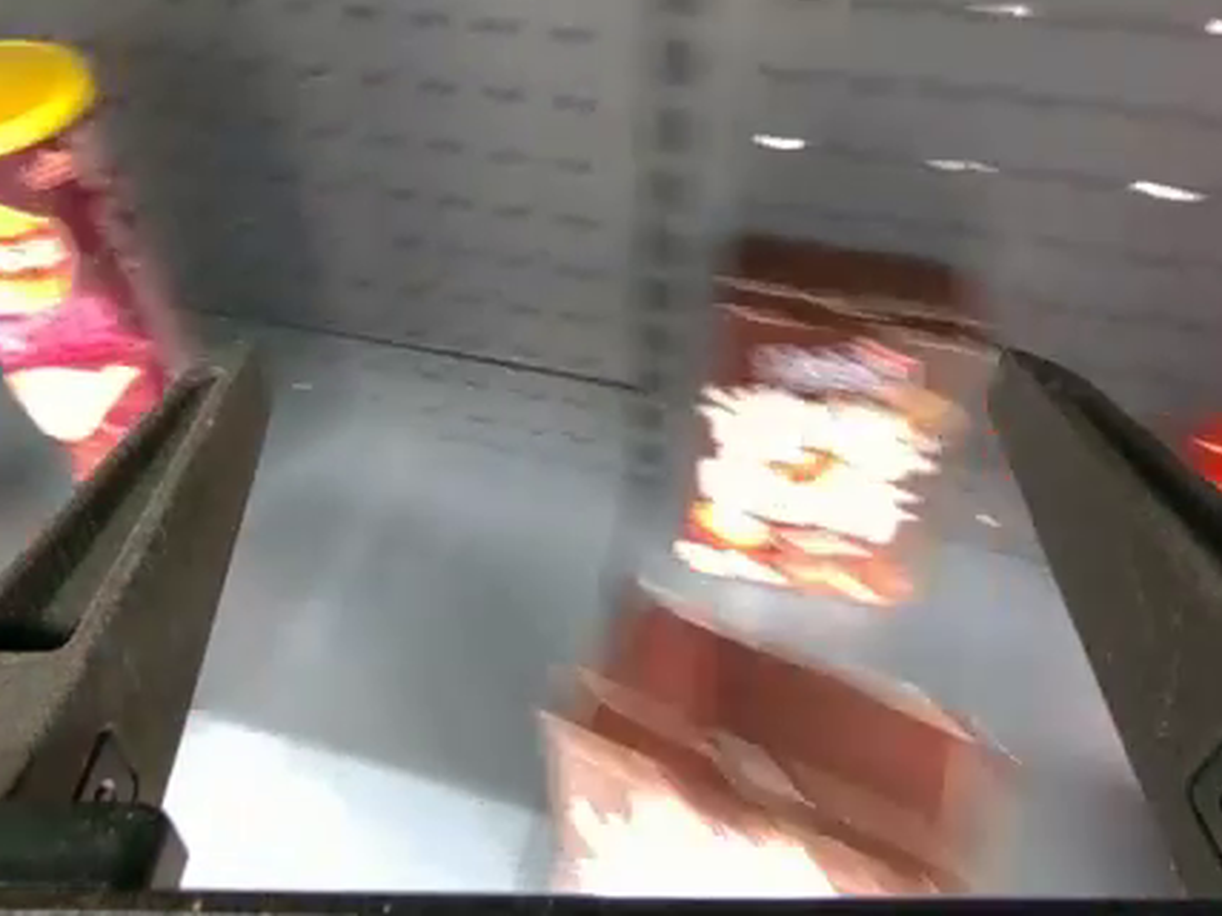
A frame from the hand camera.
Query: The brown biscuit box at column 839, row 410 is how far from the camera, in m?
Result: 0.339 metres.
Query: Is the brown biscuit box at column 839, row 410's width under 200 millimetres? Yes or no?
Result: Yes.
